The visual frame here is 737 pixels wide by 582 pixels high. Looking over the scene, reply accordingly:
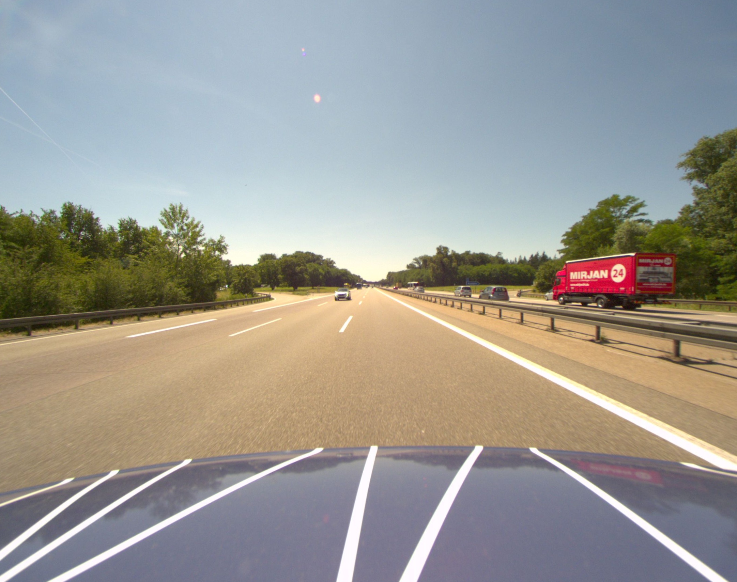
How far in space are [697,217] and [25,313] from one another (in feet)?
307

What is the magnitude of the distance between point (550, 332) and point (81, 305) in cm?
2322

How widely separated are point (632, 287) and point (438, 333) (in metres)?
17.1

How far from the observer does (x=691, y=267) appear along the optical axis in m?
17.0

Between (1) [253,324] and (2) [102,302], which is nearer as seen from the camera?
(1) [253,324]

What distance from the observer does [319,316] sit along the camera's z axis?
59.9 feet

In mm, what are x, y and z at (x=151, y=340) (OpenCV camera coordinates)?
(-7808, 1770, 11350)

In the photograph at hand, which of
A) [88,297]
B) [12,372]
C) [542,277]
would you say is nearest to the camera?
[12,372]

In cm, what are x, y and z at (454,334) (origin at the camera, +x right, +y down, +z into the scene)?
(279, 143, 1002)

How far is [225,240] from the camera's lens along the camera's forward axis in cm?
7198

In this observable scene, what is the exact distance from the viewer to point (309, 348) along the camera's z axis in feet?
28.5

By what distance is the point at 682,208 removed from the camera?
207 feet

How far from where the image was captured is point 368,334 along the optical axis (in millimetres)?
10797

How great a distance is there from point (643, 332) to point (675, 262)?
1635cm

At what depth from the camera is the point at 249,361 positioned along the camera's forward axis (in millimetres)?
7359

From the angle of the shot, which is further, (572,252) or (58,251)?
(572,252)

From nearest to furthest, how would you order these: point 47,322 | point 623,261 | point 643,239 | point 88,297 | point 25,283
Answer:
point 47,322 < point 25,283 < point 88,297 < point 623,261 < point 643,239

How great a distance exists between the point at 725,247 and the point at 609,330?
77.3 meters

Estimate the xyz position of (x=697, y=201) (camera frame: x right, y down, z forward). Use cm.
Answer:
(6494, -1755, 5981)

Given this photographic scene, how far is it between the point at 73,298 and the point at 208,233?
18592mm

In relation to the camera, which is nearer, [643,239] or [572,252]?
[643,239]

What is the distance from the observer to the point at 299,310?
23.7 metres

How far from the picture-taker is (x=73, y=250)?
39.4m
